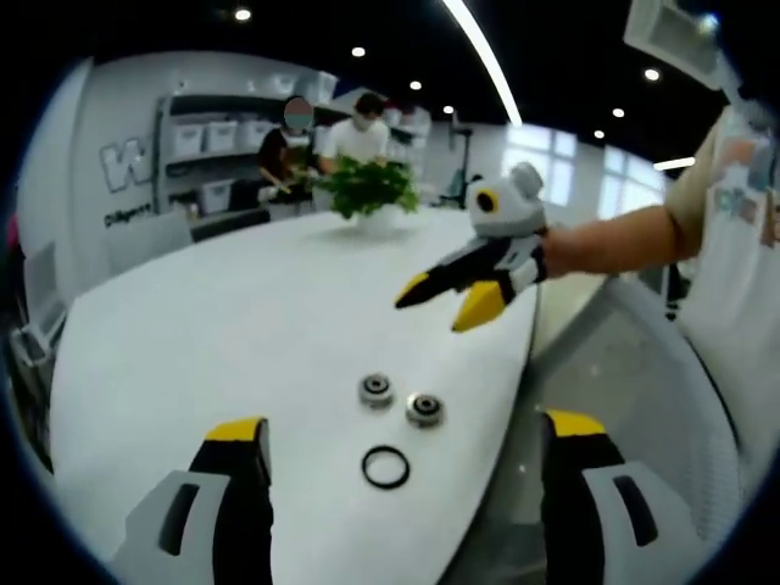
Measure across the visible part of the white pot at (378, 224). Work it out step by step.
Physical span ≈ 14.8 cm
Edge pixels: (357, 220), (396, 220)
Span in the image = 396 - 357 = 39 px
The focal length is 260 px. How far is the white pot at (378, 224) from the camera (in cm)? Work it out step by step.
Depth = focal length * physical span / span in the image = 260 * 14.8 / 39 = 98.7 cm
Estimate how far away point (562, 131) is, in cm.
346.3
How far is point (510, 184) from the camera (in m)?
0.221
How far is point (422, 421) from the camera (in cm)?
25.2
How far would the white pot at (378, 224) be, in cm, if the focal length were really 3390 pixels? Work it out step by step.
Depth = focal length * physical span / span in the image = 3390 * 14.8 / 39 = 1286.5 cm
